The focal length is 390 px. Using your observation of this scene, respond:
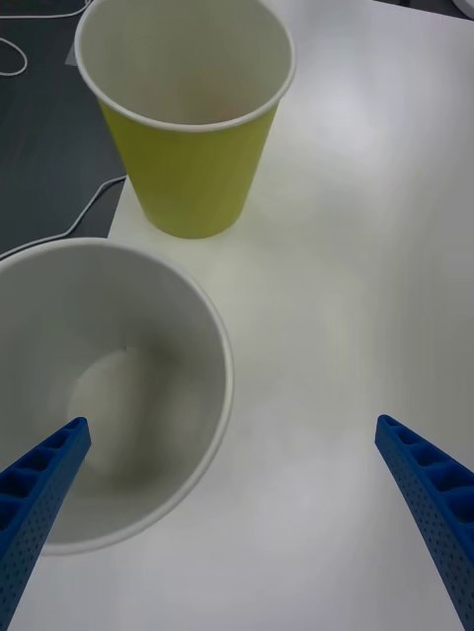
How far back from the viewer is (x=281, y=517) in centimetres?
45.1

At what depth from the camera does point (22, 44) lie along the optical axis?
5.573ft

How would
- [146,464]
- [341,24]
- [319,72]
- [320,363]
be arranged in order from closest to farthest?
[146,464] < [320,363] < [319,72] < [341,24]

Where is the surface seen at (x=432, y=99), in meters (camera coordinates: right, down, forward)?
(0.361, -0.402, 0.706)

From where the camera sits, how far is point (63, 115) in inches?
62.01

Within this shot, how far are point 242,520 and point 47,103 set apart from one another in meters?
1.79

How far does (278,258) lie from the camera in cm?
56.6

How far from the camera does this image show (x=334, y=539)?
1.465 feet

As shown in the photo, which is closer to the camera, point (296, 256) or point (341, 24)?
point (296, 256)

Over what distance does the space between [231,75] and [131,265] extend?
0.32 metres

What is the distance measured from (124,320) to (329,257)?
1.041ft

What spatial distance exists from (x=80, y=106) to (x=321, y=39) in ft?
4.03

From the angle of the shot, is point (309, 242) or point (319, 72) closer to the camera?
point (309, 242)

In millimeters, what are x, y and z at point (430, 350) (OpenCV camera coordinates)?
(270, 46, 537)

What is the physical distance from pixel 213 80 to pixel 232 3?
92mm

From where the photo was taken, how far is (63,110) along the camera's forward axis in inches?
62.34

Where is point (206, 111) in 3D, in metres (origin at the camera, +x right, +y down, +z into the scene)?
(-0.040, -0.287, 0.537)

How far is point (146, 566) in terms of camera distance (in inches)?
16.67

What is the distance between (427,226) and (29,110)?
65.12 inches

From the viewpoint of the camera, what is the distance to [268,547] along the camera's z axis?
439mm

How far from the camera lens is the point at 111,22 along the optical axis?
1.296 ft

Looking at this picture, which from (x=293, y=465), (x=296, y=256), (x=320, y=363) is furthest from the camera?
(x=296, y=256)

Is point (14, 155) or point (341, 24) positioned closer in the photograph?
point (341, 24)
